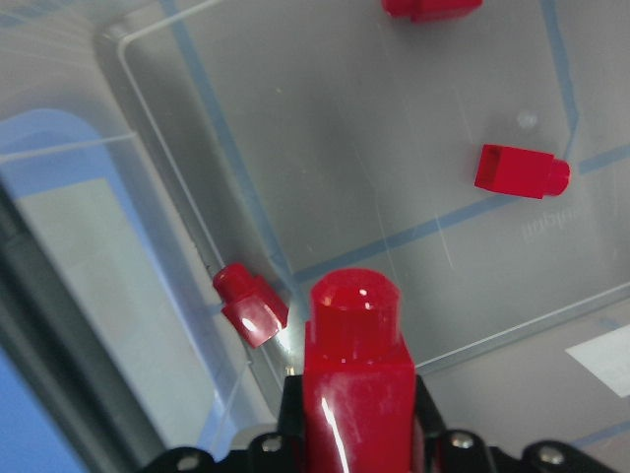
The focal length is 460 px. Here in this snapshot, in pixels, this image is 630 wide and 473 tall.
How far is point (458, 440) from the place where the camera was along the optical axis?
4.41 inches

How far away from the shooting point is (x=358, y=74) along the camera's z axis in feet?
1.103

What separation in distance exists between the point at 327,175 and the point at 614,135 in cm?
22.7

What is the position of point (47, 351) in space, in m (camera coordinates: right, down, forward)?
(-0.120, 0.050, 0.200)

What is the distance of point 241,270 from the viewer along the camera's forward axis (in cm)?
34.4

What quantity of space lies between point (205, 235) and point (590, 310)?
1.091ft

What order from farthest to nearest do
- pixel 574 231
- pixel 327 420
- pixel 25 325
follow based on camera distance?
pixel 574 231
pixel 25 325
pixel 327 420

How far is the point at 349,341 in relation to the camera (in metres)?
0.132

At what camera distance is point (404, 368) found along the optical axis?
13.0 cm

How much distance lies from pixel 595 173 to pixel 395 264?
0.174 m

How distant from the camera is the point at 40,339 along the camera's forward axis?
0.199m

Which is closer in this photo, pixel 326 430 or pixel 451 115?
pixel 326 430

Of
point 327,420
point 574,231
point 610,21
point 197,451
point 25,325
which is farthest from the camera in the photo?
point 574,231

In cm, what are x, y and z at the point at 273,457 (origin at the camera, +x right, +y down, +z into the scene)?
(-1.2, 5.1, 10.6)

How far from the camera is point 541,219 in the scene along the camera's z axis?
376mm

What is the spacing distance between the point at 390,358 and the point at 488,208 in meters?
0.271

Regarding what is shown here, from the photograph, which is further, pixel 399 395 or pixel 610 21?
pixel 610 21

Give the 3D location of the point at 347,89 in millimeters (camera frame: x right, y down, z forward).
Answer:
(18, -108, 339)

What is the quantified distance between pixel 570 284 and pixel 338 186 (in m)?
0.218

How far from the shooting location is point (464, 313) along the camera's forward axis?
1.299 feet

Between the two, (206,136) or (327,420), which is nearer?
(327,420)

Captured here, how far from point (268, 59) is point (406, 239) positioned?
174 mm

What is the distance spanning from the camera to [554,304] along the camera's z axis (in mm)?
398
